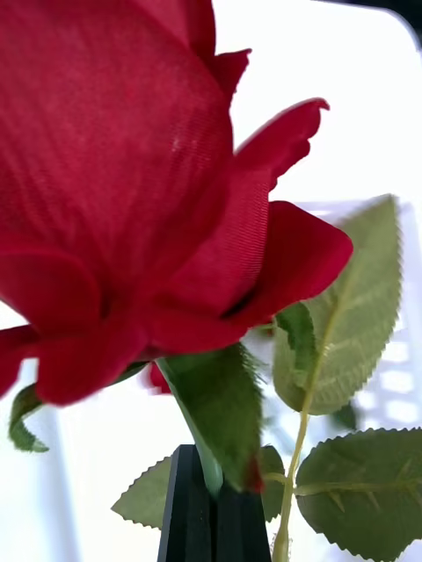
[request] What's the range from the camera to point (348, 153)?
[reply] Approximately 363mm.
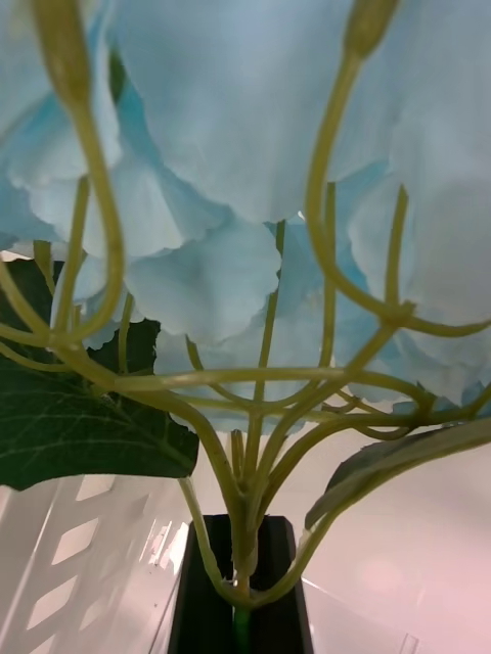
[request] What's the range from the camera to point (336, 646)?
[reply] Approximately 185mm.
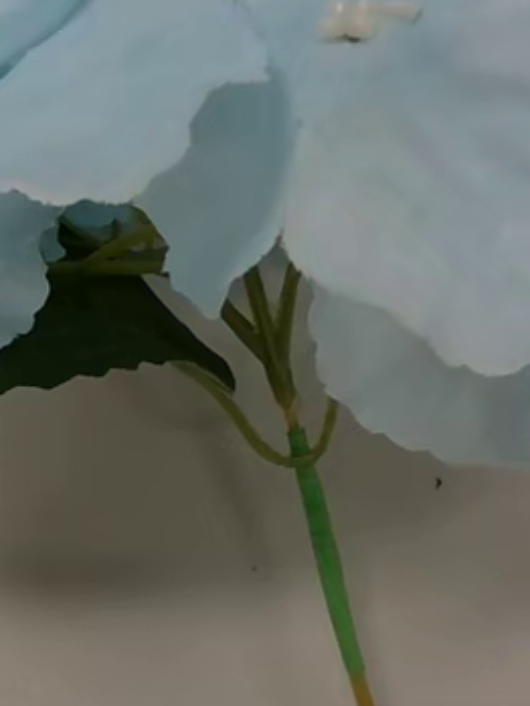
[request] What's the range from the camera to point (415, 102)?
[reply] Approximately 76mm.
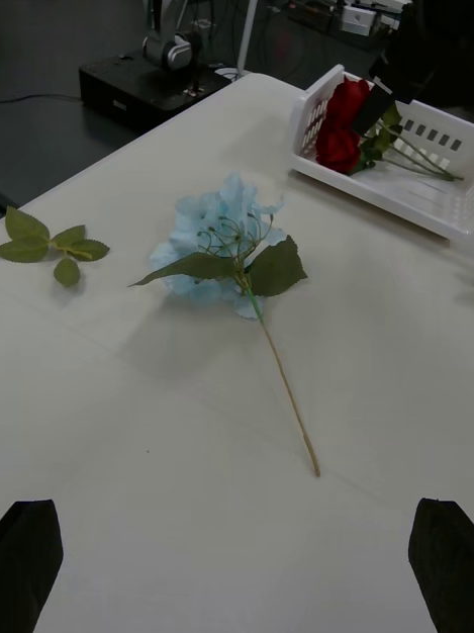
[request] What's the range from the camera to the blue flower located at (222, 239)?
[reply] Approximately 427mm.
